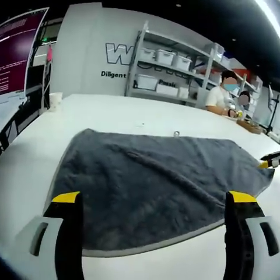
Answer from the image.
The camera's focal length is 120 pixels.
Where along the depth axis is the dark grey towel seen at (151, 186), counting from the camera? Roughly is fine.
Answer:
About 9 inches from the camera.
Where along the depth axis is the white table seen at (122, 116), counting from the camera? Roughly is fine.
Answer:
About 22 inches from the camera.
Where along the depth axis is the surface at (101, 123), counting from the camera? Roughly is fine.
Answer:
About 18 inches from the camera.
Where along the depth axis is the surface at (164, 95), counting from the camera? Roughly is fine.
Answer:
About 90 inches from the camera.
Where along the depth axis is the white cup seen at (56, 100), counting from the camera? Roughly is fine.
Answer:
About 19 inches from the camera.
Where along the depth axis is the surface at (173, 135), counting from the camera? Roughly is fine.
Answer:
About 18 inches from the camera.
